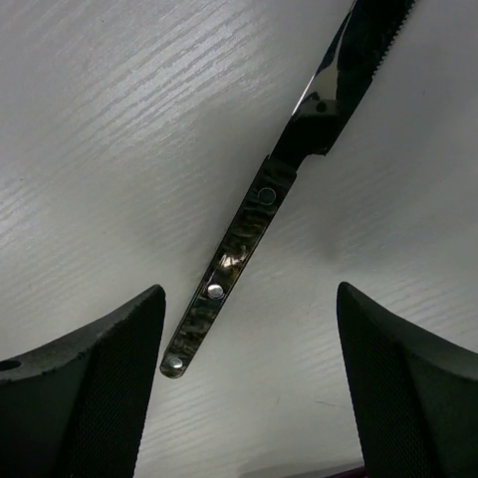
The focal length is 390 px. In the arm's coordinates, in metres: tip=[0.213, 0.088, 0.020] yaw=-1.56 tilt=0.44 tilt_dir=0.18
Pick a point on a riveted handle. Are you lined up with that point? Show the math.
Riveted handle: at (235, 244)
Where the gripper would land: (250, 271)
Offset right in the picture ≈ -0.005 m
Offset up in the picture ≈ 0.015 m
Picture right, in the arm's axes = (cos(yaw), sin(yaw)) = (cos(-1.56), sin(-1.56)) = (0.011, -1.000)
Picture up, in the arm's axes = (-sin(yaw), cos(yaw)) = (1.000, 0.011)
Move = offset right * picture right + offset up * picture up = -0.005 * (0.011, -1.000) + 0.015 * (1.000, 0.011) = (0.015, 0.005) m
Goal = tip + move = (0.213, 0.088) + (0.015, 0.005) = (0.228, 0.093) m
Length of the move = sqrt(0.015^2 + 0.005^2) = 0.016 m
Lined up (within 0.02 m)? 0.016 < 0.02, so yes
